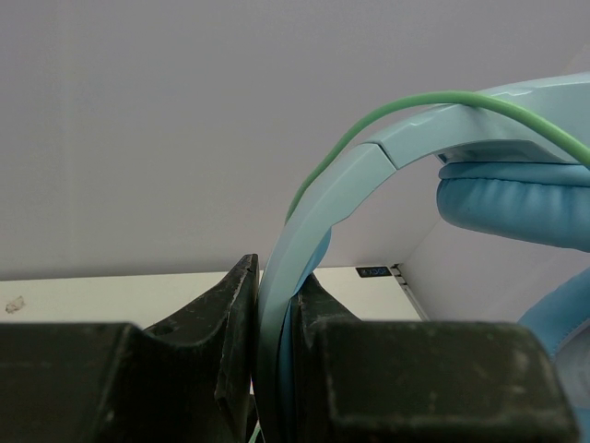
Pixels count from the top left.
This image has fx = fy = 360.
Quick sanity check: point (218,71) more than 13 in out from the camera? yep
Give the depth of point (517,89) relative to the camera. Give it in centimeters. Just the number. 9.9
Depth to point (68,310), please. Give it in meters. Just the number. 0.606
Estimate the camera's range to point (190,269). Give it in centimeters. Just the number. 75.5
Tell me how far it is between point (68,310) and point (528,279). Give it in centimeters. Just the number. 87.7
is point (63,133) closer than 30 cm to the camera nope
